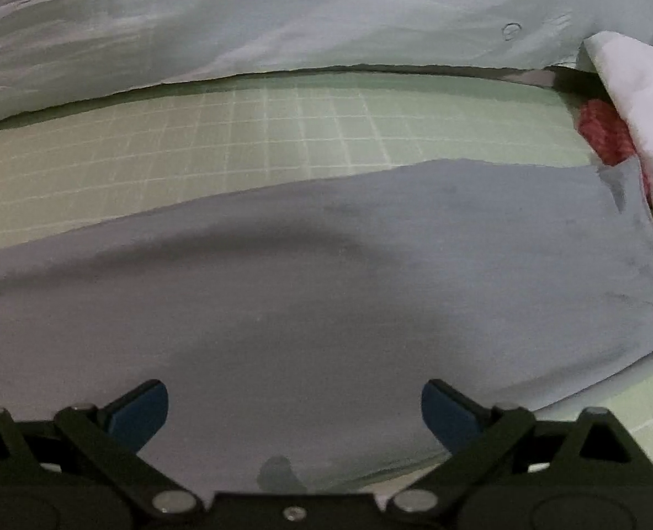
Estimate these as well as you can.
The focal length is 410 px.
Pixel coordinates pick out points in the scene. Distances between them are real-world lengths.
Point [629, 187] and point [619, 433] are 16 inches apart.
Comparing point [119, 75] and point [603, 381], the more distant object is point [119, 75].
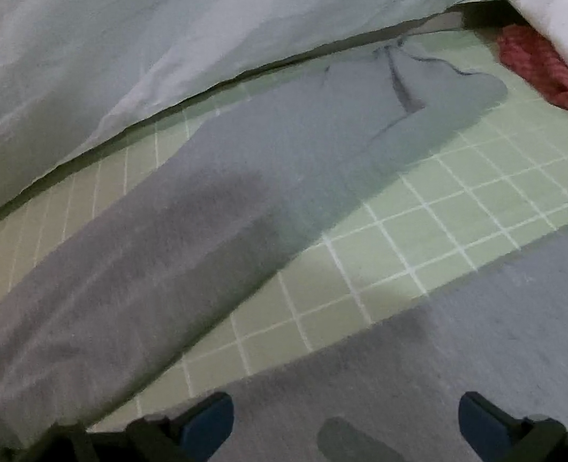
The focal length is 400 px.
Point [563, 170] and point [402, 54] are 10 inches apart.
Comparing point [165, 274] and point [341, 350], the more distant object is point [165, 274].
